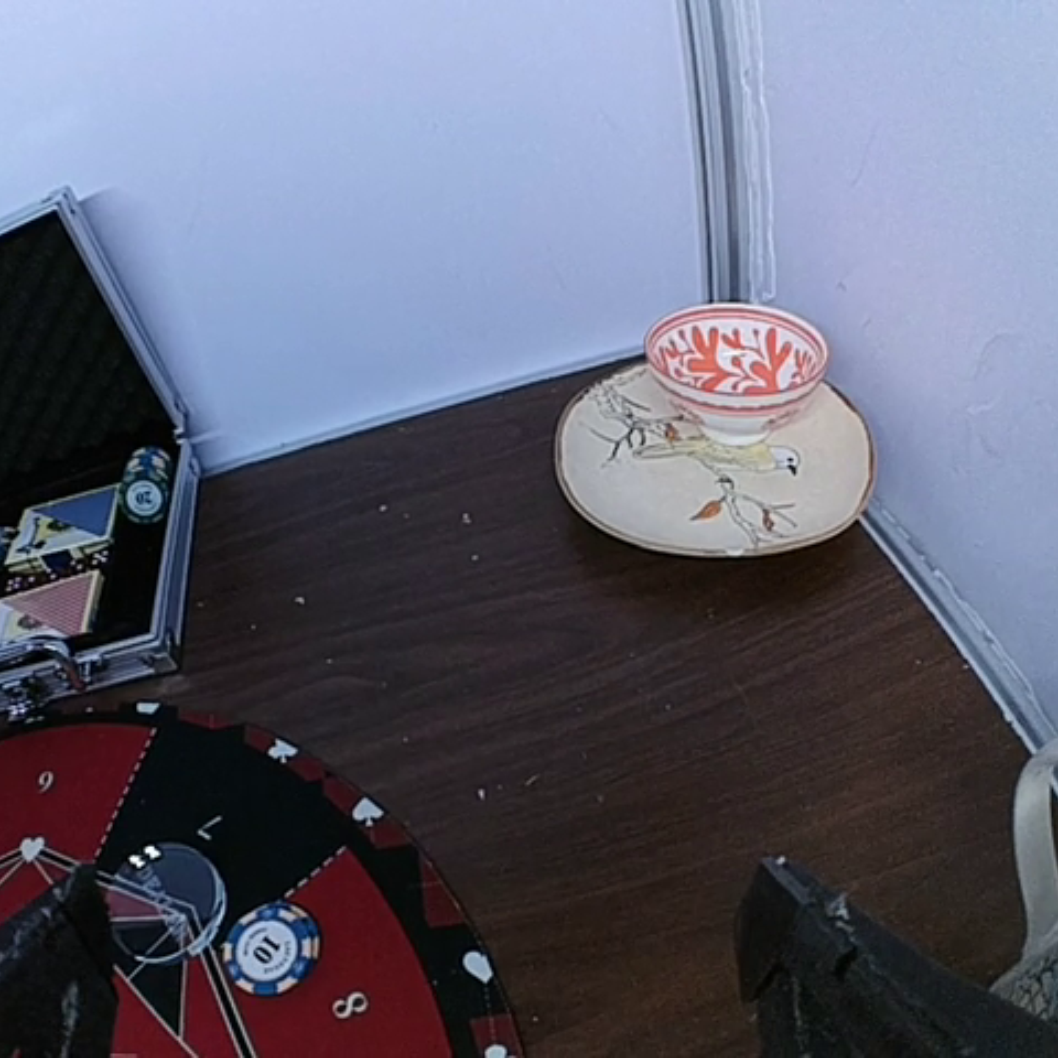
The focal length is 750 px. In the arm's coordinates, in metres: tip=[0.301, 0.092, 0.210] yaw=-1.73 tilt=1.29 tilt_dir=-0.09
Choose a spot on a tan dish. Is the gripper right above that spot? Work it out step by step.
Tan dish: at (719, 463)
Where the gripper would land: below the image
Offset right in the image ≈ 0.137 m
Offset up in the image ≈ 0.315 m
Image right, in the arm's axes = (cos(yaw), sin(yaw)) = (cos(-1.73), sin(-1.73)) = (-0.159, -0.987)
Image up, in the arm's axes = (-sin(yaw), cos(yaw)) = (0.987, -0.159)
Move = offset right · image right + offset up · image up = 0.137 · (-0.159, -0.987) + 0.315 · (0.987, -0.159) = (0.289, -0.185) m
New position = tip + move = (0.301, 0.092) + (0.289, -0.185) = (0.590, -0.093) m
Distance to move = √(0.289² + (-0.185)²) = 0.343 m
Lined up (within 0.02 m)? 0.343 ≥ 0.02, so no
